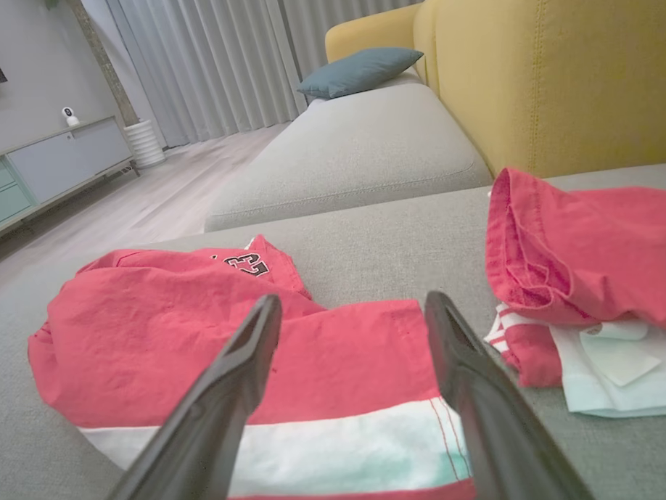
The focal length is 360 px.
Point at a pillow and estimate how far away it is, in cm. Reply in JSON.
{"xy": [352, 75], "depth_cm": 153.3}
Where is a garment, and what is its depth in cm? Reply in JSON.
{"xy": [352, 440], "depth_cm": 16.8}
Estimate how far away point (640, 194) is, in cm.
23.2
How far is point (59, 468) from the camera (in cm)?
21.4
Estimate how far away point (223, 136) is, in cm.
381.6
